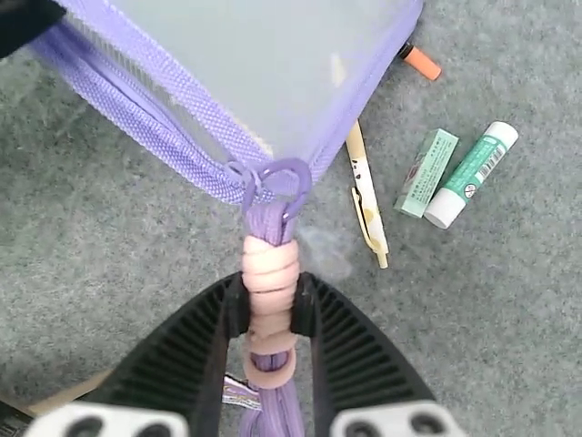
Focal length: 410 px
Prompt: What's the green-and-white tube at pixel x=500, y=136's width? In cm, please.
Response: roughly 1.9 centimeters

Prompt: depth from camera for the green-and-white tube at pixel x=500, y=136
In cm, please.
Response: roughly 28.6 centimeters

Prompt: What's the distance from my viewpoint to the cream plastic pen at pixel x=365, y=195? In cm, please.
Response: roughly 27.9 centimeters

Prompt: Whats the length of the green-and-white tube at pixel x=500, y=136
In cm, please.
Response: roughly 8.6 centimeters

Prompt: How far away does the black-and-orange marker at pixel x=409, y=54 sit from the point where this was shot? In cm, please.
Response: roughly 27.6 centimeters

